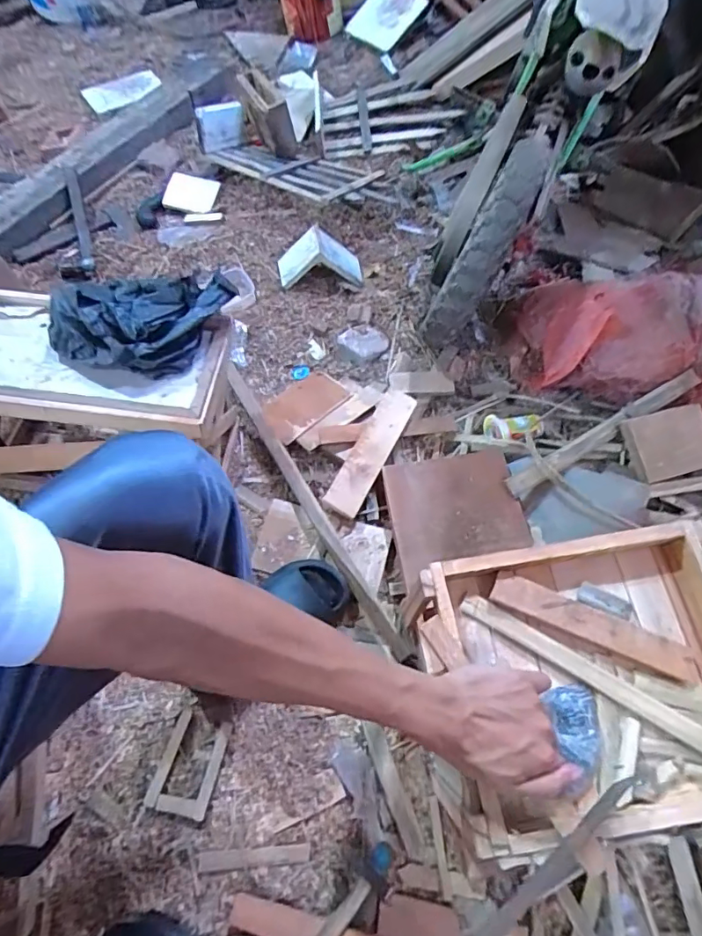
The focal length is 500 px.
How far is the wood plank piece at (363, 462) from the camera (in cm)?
84.4
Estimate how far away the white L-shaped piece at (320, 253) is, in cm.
107.8
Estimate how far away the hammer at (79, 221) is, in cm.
118.9
